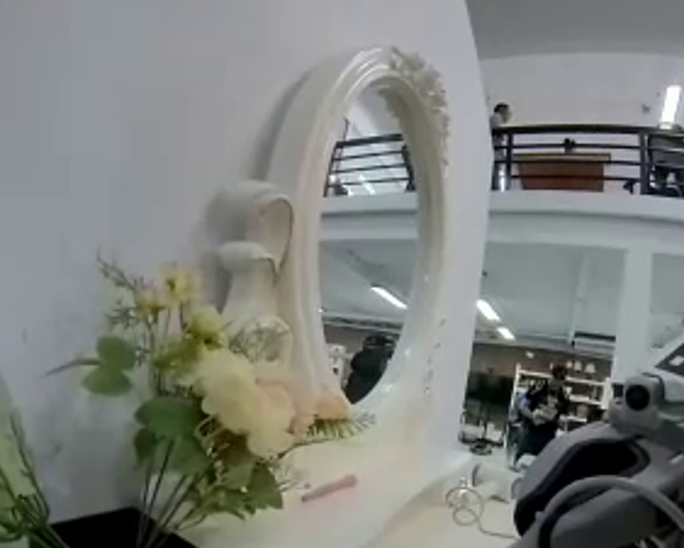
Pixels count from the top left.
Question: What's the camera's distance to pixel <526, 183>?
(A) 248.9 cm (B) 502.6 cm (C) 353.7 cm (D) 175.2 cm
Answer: C

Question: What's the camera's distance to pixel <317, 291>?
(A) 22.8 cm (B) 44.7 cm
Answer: B

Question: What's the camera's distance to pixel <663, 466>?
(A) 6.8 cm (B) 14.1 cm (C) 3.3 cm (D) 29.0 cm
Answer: B

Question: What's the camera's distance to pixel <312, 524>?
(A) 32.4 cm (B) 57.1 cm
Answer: A

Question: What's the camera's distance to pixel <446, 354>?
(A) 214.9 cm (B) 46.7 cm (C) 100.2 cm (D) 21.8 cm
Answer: C

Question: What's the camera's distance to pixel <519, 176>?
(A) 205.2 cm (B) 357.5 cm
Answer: B

